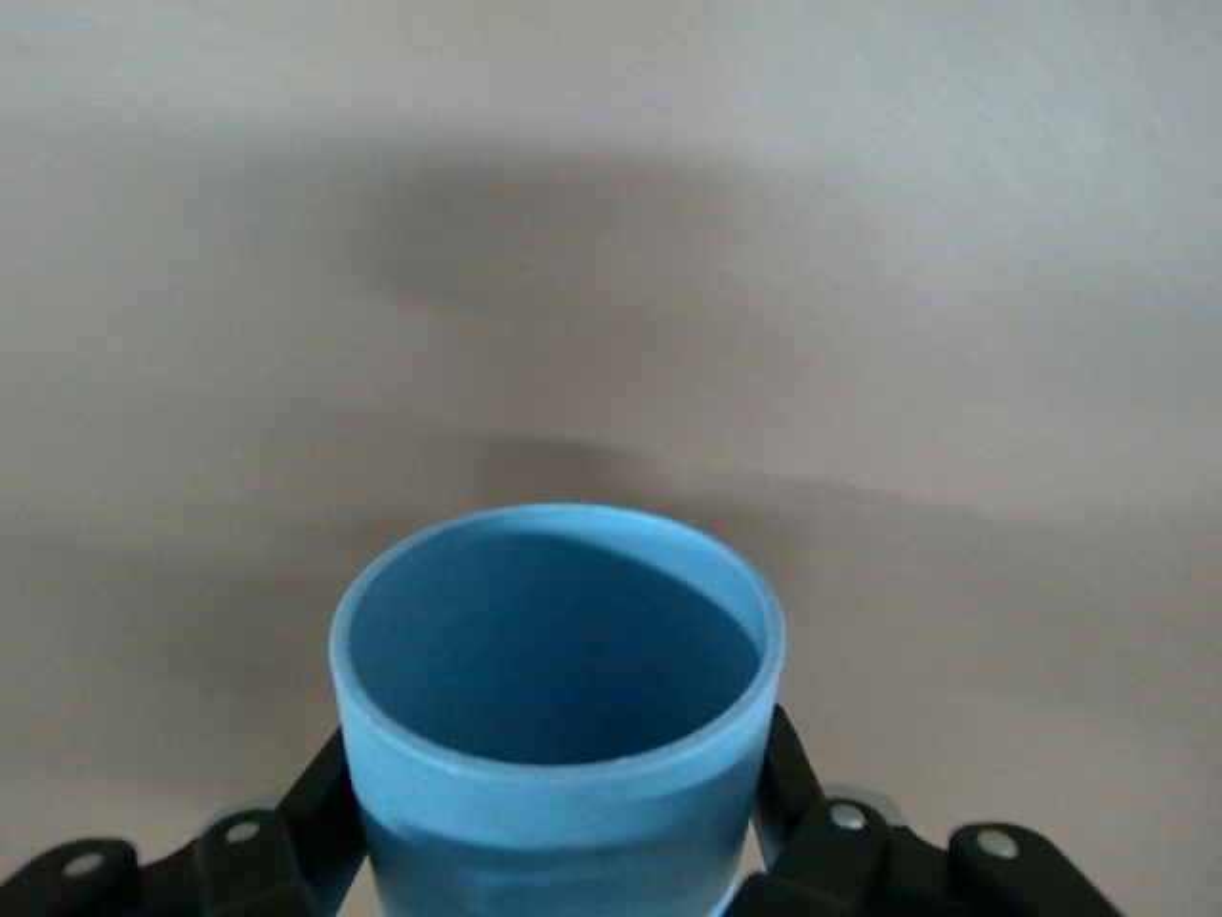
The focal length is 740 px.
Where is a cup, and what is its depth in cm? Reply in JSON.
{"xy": [558, 669], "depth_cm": 17.1}
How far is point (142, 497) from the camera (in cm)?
23.7
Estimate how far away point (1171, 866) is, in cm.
23.4
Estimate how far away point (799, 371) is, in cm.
19.3
